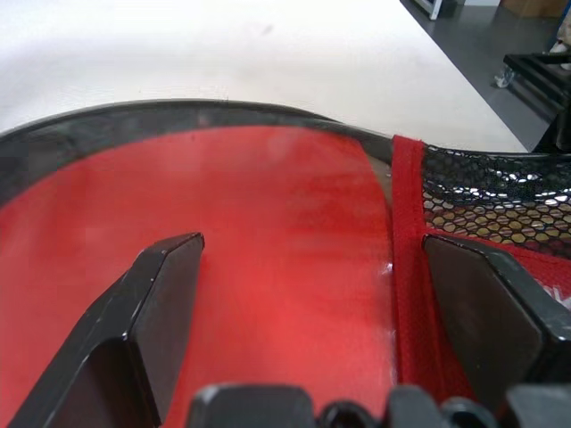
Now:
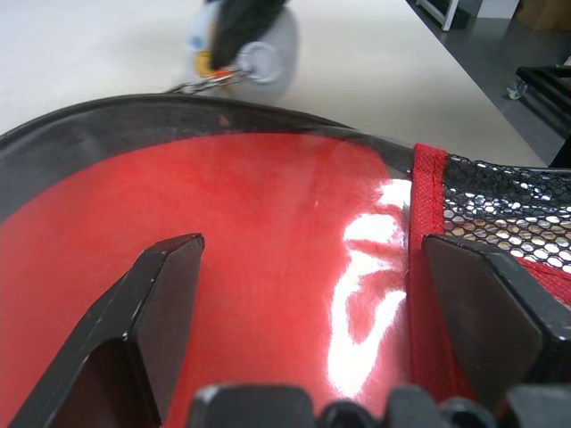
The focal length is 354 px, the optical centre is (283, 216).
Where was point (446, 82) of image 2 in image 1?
[433, 72]
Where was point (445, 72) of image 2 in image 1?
[432, 63]
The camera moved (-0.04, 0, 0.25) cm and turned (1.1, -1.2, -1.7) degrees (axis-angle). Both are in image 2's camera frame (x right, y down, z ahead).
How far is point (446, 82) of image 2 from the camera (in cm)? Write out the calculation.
Match in image 1: (433, 72)
Lens distortion: small
Without the rotation = (433, 72) rotated by (-1.1, 1.2, 1.7) degrees = (445, 83)
Parallax in x = 445 - 446 = -1 px, too small to triangulate
Depth ≈ 23.4 cm
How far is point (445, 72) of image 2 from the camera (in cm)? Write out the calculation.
Match in image 1: (432, 63)
Lens distortion: small
Without the rotation = (432, 63) rotated by (-1.1, 1.2, 1.7) degrees = (444, 74)
Parallax in y = 74 - 72 = 2 px, too small to triangulate
Depth ≈ 24.5 cm
